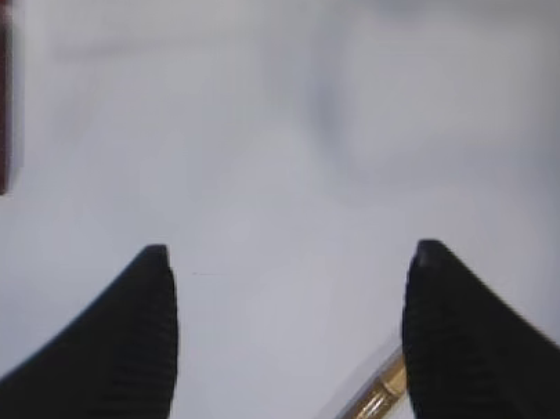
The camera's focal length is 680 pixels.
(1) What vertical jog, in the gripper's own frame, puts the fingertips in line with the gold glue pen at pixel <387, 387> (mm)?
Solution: Move 174 mm down.
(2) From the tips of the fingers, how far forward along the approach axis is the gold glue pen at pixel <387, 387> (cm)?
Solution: Something like 13.7 cm.
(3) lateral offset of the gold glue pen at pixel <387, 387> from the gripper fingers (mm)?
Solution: Best guess: 49 mm right.
